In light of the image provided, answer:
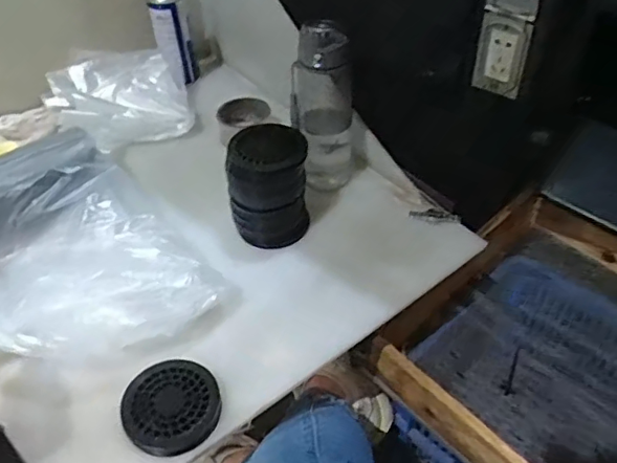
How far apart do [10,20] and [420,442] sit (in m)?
0.929

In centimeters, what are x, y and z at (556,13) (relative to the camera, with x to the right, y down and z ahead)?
(31.0, -27.3, 73.3)

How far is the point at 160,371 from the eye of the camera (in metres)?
0.631

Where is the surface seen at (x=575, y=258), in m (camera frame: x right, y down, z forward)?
(0.424, 0.042, 0.930)

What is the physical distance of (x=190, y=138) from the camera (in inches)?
37.39

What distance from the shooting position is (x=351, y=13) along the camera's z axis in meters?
0.893

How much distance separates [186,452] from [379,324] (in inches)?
9.92

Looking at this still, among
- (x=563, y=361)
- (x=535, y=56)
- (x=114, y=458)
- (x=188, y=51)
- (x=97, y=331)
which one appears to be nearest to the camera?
(x=114, y=458)

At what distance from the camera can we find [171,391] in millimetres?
613

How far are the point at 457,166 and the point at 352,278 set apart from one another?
15.45 inches

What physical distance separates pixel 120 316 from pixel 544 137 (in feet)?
2.216

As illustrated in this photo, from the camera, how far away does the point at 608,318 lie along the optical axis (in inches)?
34.71

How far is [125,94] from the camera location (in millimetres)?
984

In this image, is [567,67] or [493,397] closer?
[567,67]

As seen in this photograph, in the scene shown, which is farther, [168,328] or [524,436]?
[524,436]

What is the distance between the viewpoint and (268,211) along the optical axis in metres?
0.750

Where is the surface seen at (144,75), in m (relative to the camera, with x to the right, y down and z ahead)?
(-0.279, -0.264, 0.995)

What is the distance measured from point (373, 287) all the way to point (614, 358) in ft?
1.479

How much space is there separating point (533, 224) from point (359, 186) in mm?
322

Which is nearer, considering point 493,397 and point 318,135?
point 318,135

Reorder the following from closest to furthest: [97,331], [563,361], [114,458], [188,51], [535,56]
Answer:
1. [114,458]
2. [97,331]
3. [535,56]
4. [563,361]
5. [188,51]

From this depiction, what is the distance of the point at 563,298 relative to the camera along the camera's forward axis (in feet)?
2.969

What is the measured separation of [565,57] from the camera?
2.643ft
